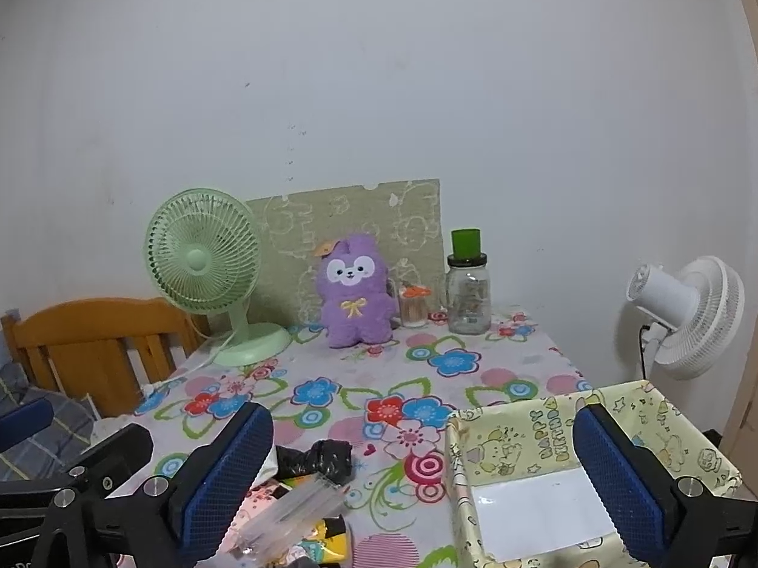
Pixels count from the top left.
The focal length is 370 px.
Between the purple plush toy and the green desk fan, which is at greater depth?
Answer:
the purple plush toy
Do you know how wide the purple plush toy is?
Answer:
12.7 centimeters
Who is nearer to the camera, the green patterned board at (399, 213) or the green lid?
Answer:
the green lid
